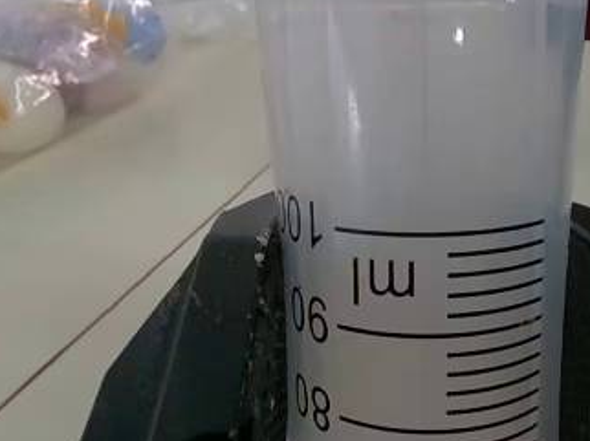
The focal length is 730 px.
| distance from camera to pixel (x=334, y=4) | 3 inches |
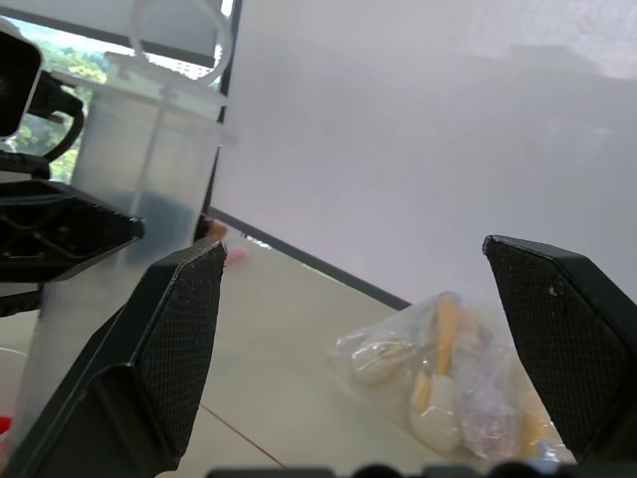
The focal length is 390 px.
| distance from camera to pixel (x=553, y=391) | 3 inches |
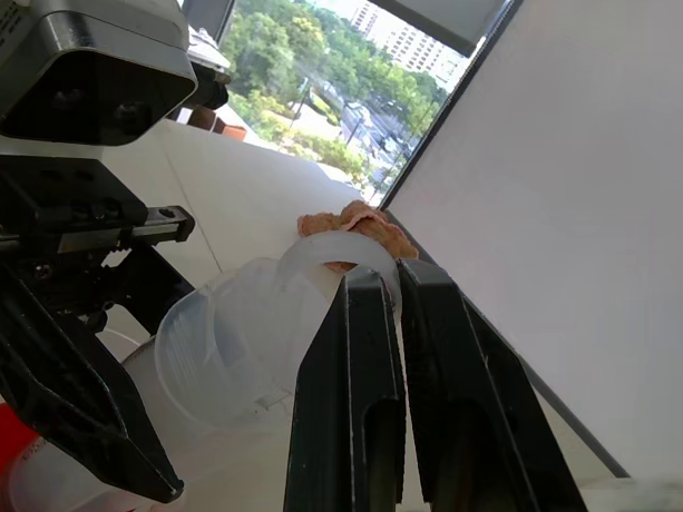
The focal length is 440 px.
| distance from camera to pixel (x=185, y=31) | 5 inches |
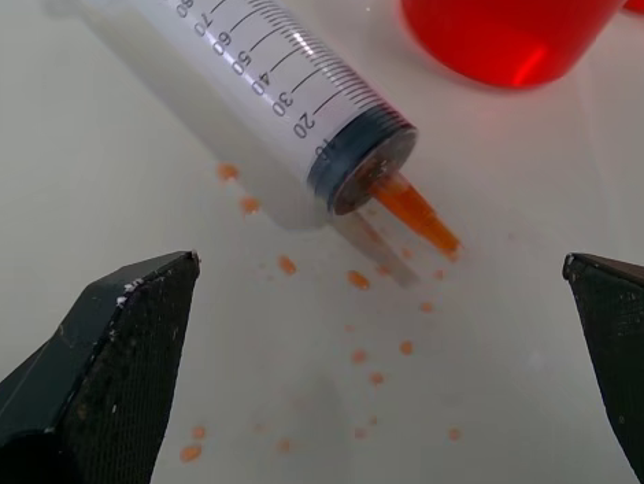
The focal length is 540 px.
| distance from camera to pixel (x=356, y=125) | 6 inches |
